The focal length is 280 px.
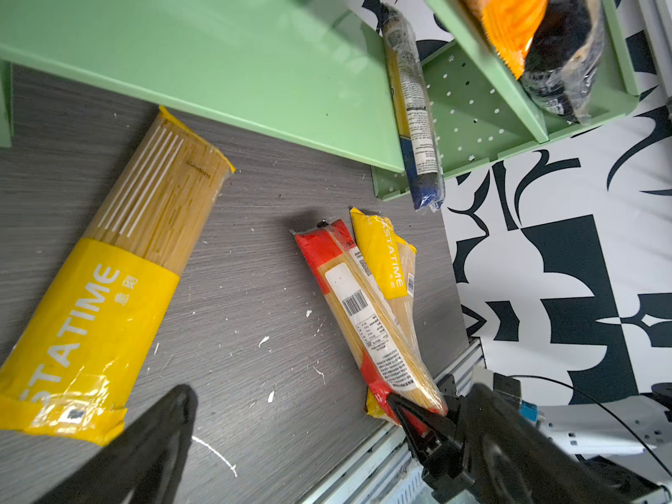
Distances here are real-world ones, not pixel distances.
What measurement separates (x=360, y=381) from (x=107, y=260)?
0.364 m

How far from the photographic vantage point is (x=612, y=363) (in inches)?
24.53

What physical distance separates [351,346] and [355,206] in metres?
0.237

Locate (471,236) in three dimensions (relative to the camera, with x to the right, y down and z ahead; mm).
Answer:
(373, -41, 792)

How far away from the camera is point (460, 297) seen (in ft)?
2.715

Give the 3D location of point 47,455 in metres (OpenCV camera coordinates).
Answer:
(-0.210, 0.138, 0.203)

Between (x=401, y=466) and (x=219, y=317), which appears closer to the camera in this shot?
(x=219, y=317)

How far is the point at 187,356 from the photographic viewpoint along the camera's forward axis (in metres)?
0.278

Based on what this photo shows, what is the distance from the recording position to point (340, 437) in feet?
1.319

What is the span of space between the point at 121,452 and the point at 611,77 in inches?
20.43

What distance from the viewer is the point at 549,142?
0.373m

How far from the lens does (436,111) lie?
47.7 cm

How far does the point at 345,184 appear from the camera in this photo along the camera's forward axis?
0.495 m

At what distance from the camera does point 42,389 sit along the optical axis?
184mm

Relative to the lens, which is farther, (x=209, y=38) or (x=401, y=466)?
(x=401, y=466)

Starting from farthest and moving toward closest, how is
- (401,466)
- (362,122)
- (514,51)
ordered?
(401,466) > (362,122) > (514,51)

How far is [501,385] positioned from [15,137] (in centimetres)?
47.8

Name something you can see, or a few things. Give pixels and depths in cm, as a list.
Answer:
- red-ended pack [368,314]: 34.6 cm
